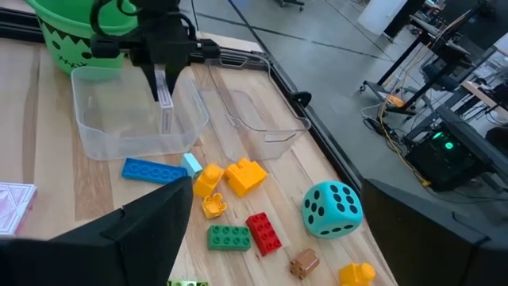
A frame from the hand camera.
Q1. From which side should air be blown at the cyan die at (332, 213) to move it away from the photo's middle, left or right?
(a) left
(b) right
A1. a

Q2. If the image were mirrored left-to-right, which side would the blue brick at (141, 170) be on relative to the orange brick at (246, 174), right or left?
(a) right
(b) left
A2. a

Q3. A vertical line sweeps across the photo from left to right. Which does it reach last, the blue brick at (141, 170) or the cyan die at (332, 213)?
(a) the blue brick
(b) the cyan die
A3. b

